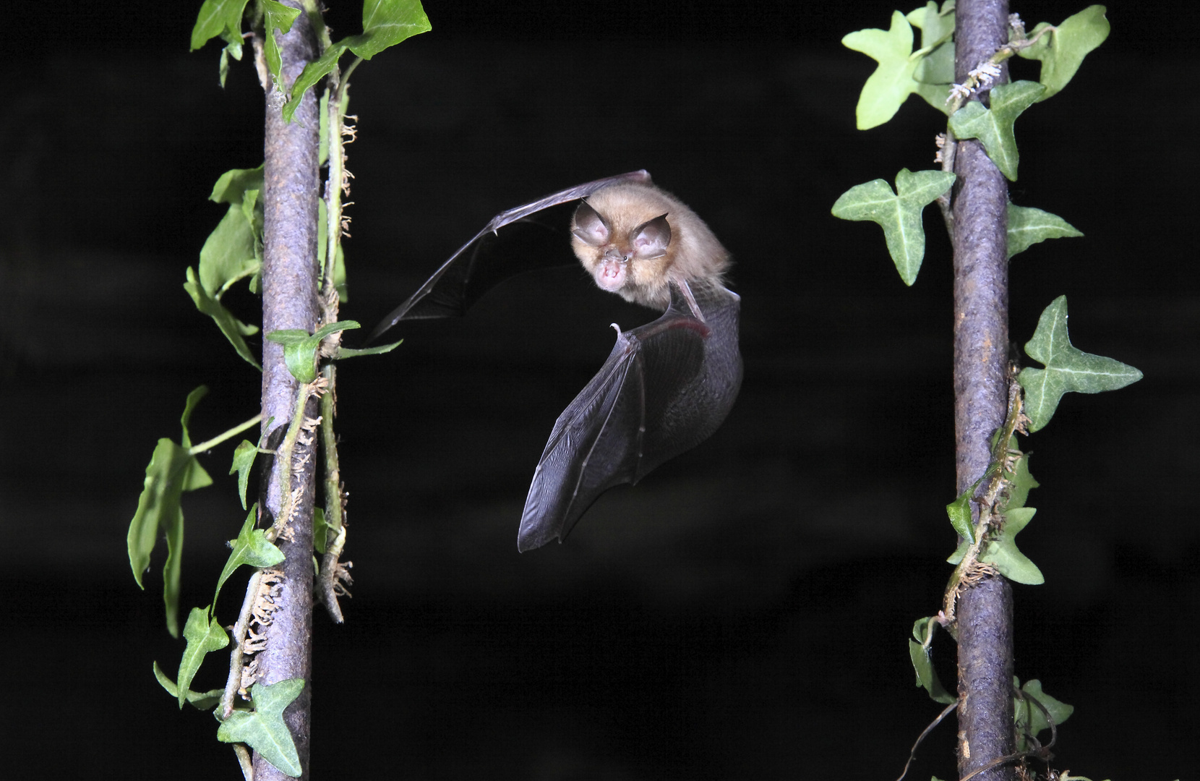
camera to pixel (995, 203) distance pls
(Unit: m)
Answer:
Approx. 0.405 m
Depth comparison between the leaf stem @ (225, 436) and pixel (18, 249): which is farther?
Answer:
Pixel (18, 249)
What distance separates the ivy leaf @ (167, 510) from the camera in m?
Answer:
Approx. 0.435 m
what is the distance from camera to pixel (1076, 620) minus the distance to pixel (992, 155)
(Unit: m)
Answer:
Approx. 0.182 m
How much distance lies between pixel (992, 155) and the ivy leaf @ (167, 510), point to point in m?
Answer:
Approx. 0.259 m
